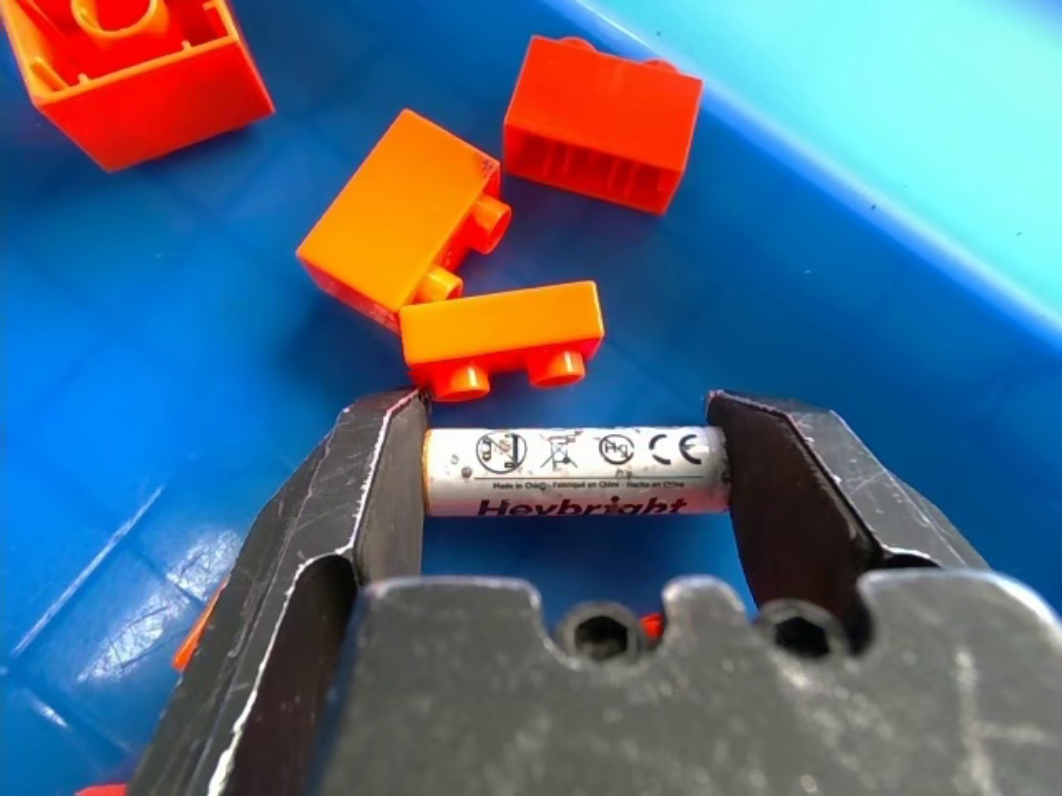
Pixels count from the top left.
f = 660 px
* **object width the battery seen at 574,471:** 0.5 in
* **the battery seen at 574,471 real-world length:** 1.8 in
* **depth at the battery seen at 574,471:** 3.8 in
